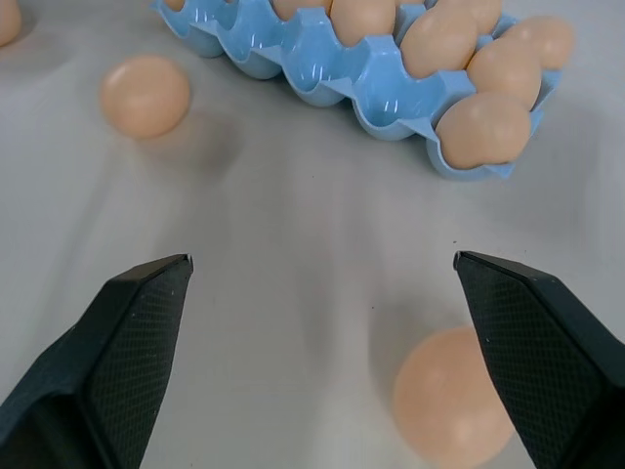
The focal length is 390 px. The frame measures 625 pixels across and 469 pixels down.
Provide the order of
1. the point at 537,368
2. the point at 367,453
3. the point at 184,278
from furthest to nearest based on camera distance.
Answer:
1. the point at 367,453
2. the point at 184,278
3. the point at 537,368

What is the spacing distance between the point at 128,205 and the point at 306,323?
11.0cm

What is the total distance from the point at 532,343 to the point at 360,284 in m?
0.112

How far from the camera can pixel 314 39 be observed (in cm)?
23.6

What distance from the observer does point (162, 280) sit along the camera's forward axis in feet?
0.272

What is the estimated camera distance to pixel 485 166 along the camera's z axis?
203 millimetres

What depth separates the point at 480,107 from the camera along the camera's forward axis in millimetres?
204

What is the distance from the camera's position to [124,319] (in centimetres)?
6.5

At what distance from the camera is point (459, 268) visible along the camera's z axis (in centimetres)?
10.3

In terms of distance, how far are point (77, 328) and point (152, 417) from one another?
0.081 feet

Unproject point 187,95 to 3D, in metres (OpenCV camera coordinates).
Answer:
(-0.067, -0.076, 0.216)

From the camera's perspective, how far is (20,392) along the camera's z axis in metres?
0.055

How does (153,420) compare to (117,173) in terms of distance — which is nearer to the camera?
(153,420)

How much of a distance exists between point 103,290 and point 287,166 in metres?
0.156

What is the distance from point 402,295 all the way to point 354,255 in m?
0.030

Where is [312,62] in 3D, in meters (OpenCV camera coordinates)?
(0.004, -0.105, 0.240)

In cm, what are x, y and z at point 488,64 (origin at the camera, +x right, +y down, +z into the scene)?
(10.6, -9.7, 22.4)

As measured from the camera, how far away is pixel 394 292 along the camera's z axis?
0.180 meters

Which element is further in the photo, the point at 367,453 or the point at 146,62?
the point at 146,62

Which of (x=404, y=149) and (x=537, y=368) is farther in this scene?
(x=404, y=149)

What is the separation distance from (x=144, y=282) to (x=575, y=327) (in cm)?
7.8

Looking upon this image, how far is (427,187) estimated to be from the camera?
8.53 inches

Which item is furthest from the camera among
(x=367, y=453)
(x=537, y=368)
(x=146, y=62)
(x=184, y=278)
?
(x=146, y=62)
